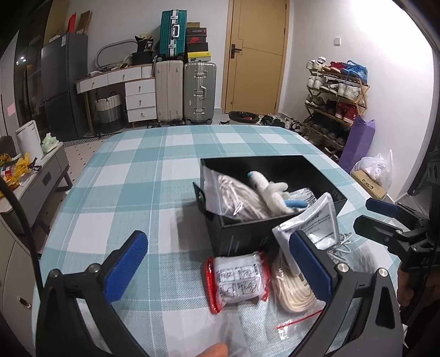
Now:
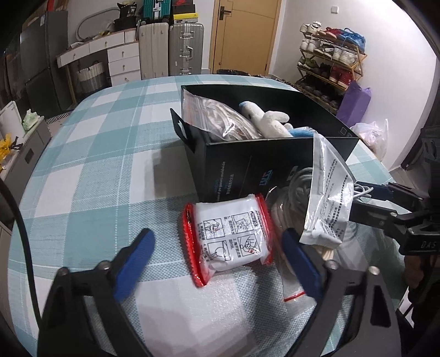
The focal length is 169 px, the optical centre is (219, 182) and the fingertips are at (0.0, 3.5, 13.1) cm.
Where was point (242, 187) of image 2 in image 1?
[247, 246]
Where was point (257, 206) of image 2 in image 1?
[260, 260]
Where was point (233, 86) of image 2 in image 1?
[243, 158]
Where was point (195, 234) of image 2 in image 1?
[214, 278]
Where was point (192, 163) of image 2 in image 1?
[209, 227]
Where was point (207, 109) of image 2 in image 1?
[221, 188]
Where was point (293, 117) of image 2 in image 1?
[293, 180]
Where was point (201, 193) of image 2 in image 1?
[216, 249]
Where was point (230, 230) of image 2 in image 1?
[238, 276]
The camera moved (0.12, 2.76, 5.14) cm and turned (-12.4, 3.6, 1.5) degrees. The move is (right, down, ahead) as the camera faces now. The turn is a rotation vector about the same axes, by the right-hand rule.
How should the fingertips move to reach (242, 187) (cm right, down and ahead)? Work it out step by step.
Same point in image 1: (247, 246)
Lens distortion: too large to triangulate
Estimated depth ≈ 13.4 cm
Right of the camera = (x − centre x) × depth ÷ focal length = (242 − 219) × 13.4 ÷ 169 = 1.8 cm
Down from the camera = (y − centre y) × depth ÷ focal length = (187 − 182) × 13.4 ÷ 169 = 0.4 cm
Offset = (right, down, depth) − fingertips = (1.8, 0.4, 13.4) − (0.0, 3.5, 13.1) = (1.8, -3.1, 0.3) cm
Would closing now pinch that exact spot? no
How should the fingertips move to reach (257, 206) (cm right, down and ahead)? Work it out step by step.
Same point in image 1: (260, 260)
Lens distortion: too large to triangulate
Estimated depth ≈ 12.5 cm
Right of the camera = (x − centre x) × depth ÷ focal length = (257 − 219) × 12.5 ÷ 169 = 2.8 cm
Down from the camera = (y − centre y) × depth ÷ focal length = (206 − 182) × 12.5 ÷ 169 = 1.8 cm
Offset = (right, down, depth) − fingertips = (2.8, 1.8, 12.5) − (0.0, 3.5, 13.1) = (2.8, -1.7, -0.6) cm
Would closing now pinch that exact spot? no
